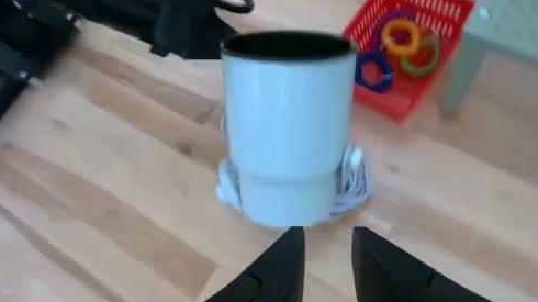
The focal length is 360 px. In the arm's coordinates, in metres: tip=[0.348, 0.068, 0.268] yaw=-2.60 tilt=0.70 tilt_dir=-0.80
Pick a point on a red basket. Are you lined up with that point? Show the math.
Red basket: pixel (404, 41)
Spot straight below the gripper: (355, 279)
Error right in the image ≈ 0.073 m
Error up in the image ≈ 0.274 m
Image right, in the arm's axes = (cos(yaw), sin(yaw)) = (cos(-2.60), sin(-2.60)) = (-0.857, -0.516)
Image up, in the arm's axes = (-sin(yaw), cos(yaw)) = (0.516, -0.857)
Move = error right * image right + error up * image up = 0.073 * (-0.857, -0.516) + 0.274 * (0.516, -0.857) = (0.079, -0.272) m
New position = tip + move = (0.348, 0.068) + (0.079, -0.272) = (0.427, -0.204) m
Length of the move = sqrt(0.079^2 + (-0.272)^2) = 0.283 m
Lined up (within 0.02 m)? 0.283 >= 0.02, so no
